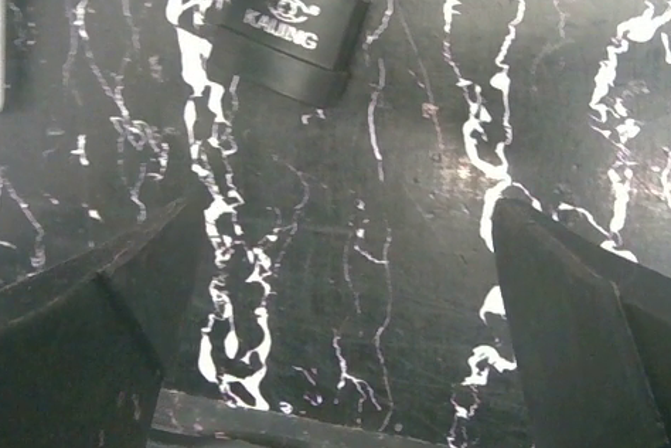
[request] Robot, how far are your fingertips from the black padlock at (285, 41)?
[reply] 114 mm
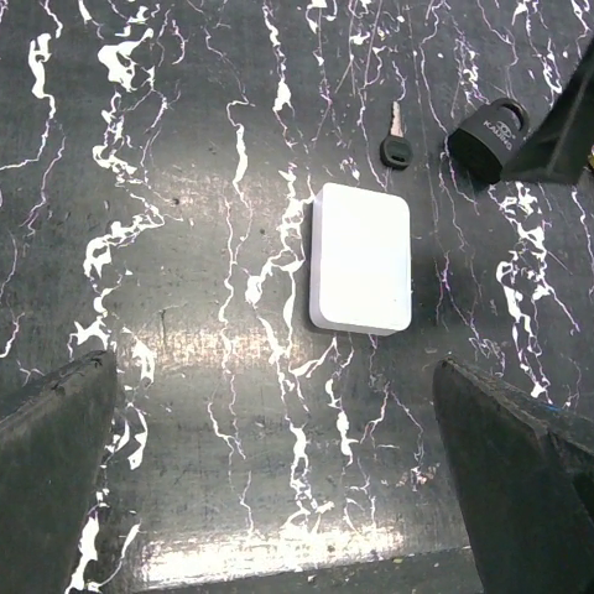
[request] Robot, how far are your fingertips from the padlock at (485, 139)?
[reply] 366 mm
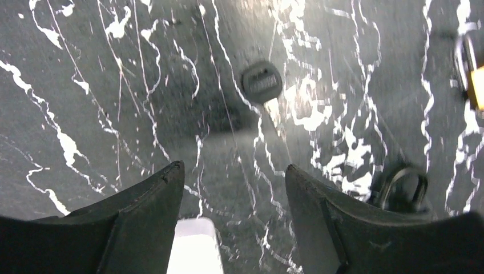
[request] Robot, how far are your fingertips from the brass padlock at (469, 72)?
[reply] 192 mm
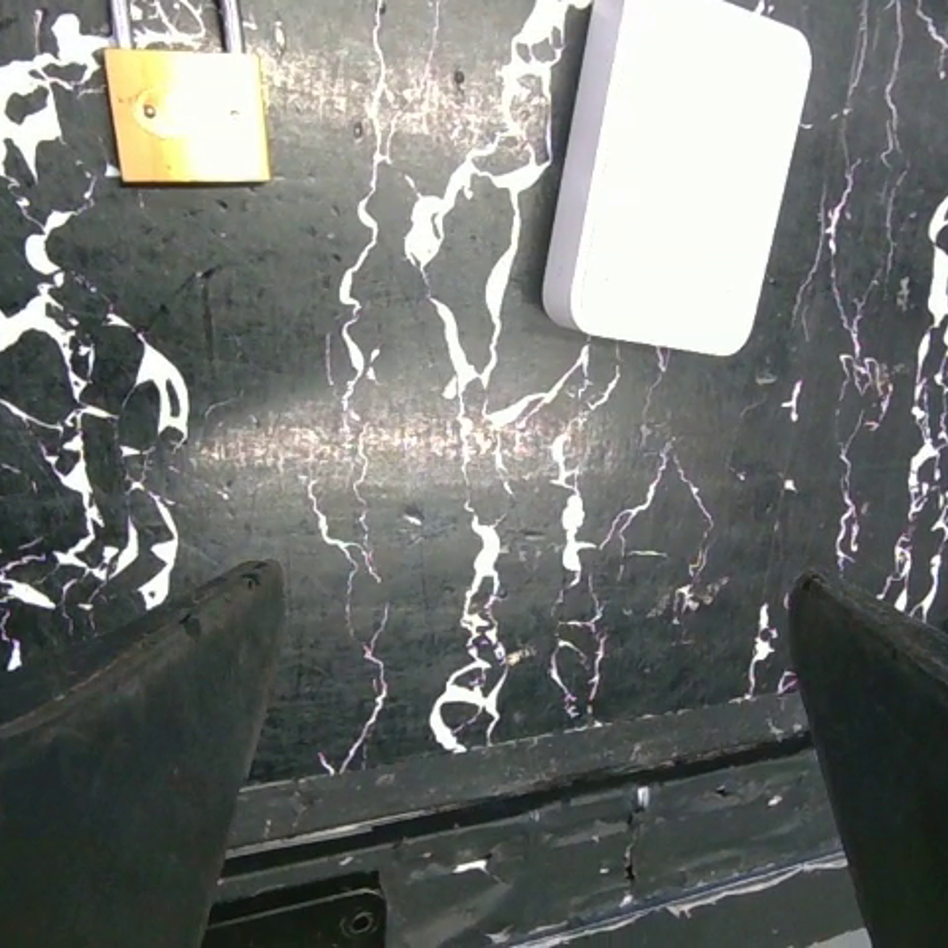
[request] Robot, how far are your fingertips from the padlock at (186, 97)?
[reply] 158 mm
